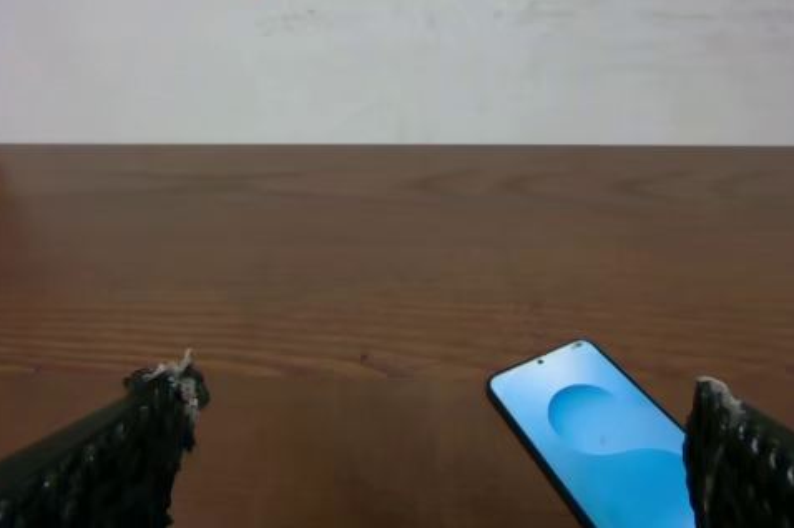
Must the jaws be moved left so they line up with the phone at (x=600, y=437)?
No.
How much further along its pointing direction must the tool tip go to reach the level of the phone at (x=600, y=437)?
5.1 in.
